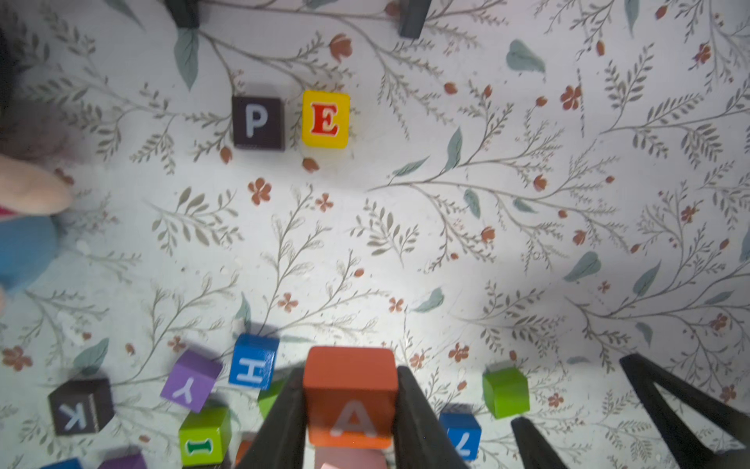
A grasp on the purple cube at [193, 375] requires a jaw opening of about 3cm.
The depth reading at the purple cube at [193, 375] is 19cm.
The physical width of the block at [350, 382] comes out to 3cm.
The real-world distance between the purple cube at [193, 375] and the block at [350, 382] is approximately 16cm.
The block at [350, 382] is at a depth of 8cm.
